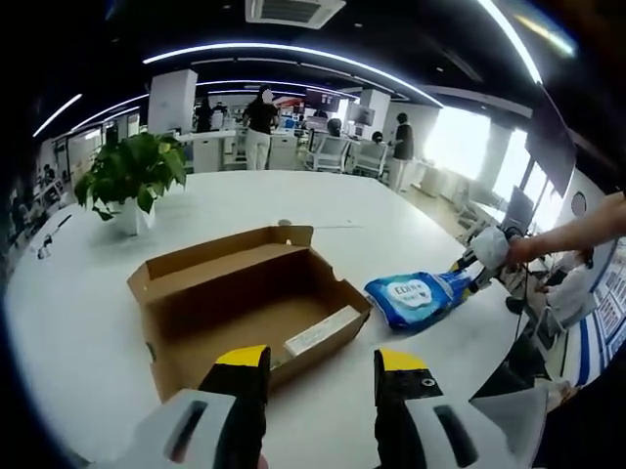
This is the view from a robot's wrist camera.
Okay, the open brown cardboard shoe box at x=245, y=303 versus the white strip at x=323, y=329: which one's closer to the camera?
The white strip is nearer the lens.

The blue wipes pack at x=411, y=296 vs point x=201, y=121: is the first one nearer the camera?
yes

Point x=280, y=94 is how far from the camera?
469.6 centimetres or so.

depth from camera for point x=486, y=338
The camera is 34.7 centimetres from point x=486, y=338.

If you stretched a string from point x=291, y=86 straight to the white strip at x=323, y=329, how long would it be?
About 672.4 centimetres, straight-line.

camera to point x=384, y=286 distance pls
I'd estimate 38.7 centimetres.

